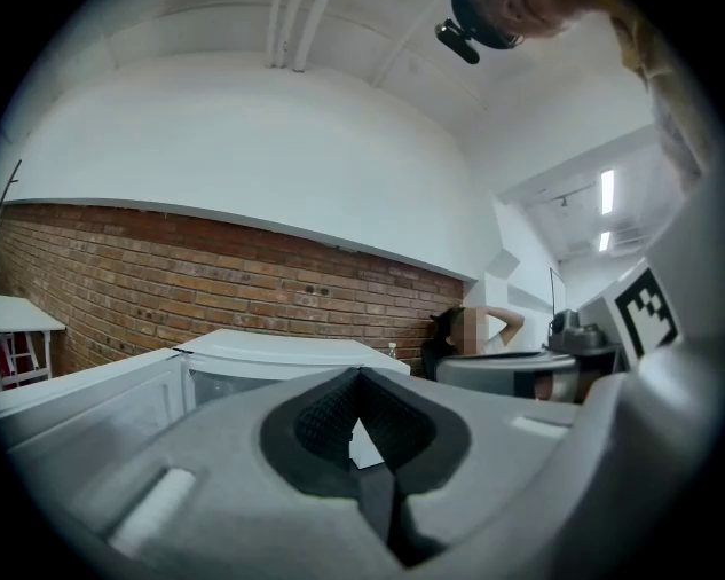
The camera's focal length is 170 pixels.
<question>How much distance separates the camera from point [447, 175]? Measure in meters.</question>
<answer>1.141</answer>
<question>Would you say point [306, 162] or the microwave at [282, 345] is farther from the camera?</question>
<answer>point [306, 162]</answer>
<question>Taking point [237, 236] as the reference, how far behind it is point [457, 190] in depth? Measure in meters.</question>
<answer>0.537</answer>
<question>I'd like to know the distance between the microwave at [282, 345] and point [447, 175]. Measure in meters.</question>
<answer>1.549</answer>
